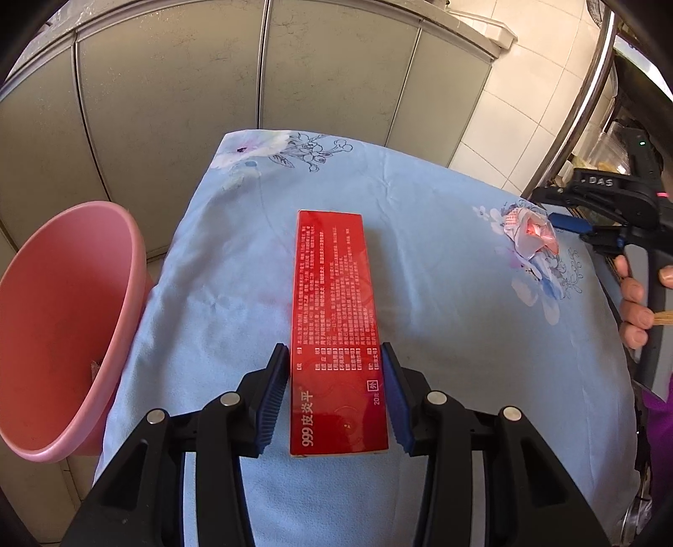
After a top-bottom mirror of this image, would the part of the blue flowered cloth at pixel (499, 329) sit in the right or left half?
(A) right
(B) left
A
If the camera pans right, does the blue flowered cloth at pixel (499, 329) leave the frame earlier or later than whatever is at the centre right now?
(A) later
(B) earlier
A
